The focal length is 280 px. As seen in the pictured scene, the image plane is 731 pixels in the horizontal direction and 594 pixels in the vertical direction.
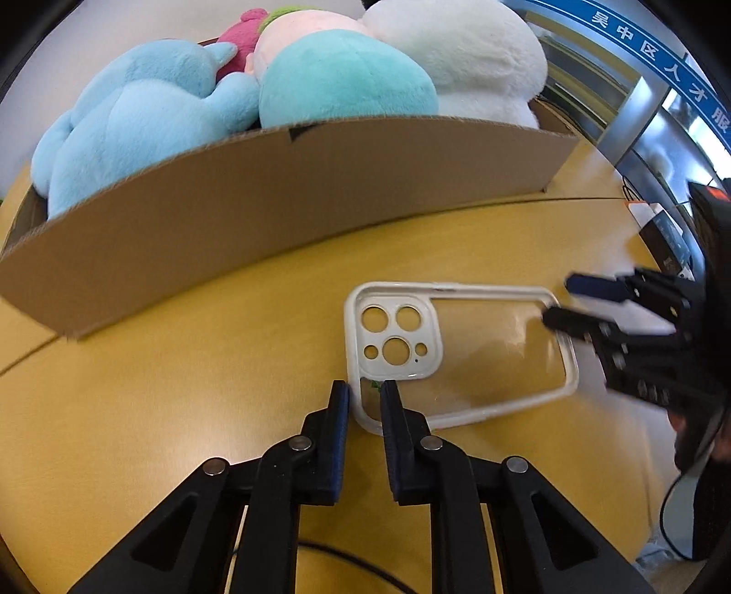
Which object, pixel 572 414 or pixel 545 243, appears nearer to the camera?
pixel 572 414

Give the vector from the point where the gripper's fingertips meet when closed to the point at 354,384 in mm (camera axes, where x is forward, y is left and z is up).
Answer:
(0, 3, 2)

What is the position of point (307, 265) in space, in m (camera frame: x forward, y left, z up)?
(0.156, 0.031, 0.028)

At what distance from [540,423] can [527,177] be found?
19.5cm

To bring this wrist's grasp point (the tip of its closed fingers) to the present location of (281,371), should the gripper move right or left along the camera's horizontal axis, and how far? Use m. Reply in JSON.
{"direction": "left", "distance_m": 0.039}

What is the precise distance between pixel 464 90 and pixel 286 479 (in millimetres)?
227

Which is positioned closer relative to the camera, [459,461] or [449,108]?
[459,461]

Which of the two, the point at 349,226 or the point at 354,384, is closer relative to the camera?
the point at 354,384

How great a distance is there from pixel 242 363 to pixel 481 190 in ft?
0.653

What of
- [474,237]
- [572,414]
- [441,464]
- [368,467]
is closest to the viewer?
[441,464]

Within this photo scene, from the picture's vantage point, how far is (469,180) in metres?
0.166

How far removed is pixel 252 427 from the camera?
0.386 feet

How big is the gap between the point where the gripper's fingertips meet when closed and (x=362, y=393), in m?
0.003

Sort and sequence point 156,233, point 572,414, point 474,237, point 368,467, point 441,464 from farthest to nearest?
point 474,237, point 572,414, point 368,467, point 156,233, point 441,464

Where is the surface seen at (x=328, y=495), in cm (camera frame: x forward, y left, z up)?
(6.3, 0.9, -4.8)

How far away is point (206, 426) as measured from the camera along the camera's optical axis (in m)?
0.114

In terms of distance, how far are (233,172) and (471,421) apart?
0.157 meters

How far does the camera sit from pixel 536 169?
0.182 meters

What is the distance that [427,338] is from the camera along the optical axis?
0.148m

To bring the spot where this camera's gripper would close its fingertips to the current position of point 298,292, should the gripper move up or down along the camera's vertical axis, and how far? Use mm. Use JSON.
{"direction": "up", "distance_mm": 47}

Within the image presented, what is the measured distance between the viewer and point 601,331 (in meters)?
0.118

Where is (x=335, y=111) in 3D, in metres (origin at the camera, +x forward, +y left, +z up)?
(0.091, 0.011, 0.082)

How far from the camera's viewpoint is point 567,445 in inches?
5.15

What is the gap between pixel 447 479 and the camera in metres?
0.062

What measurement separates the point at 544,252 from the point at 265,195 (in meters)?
0.214

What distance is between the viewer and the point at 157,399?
11.4 cm

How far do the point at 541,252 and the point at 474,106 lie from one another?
0.128 metres
